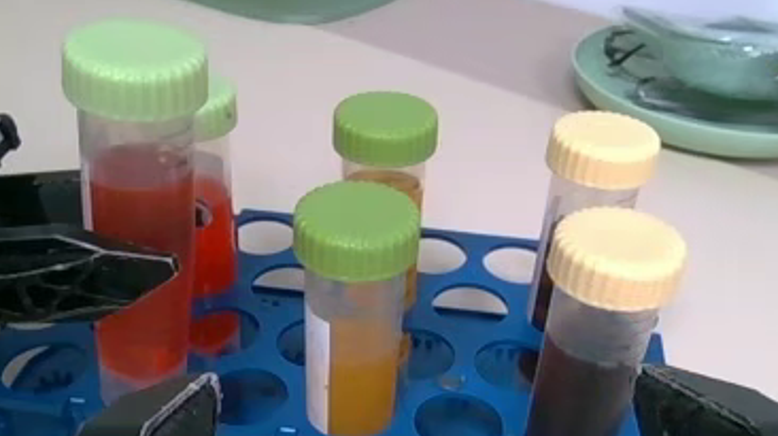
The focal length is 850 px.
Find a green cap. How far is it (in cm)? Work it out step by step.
Pixel: (132, 71)
Edges: (64, 70), (207, 70)
Size in pixels = 207 - 64 = 143 px
True size ≈ 3.8 cm
Distance = focal length * true size / size in pixels = 850 * 3.8 / 143 = 22.6 cm
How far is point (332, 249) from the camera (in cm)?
21.8
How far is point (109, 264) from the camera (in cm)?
21.7
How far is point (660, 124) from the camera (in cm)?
50.6
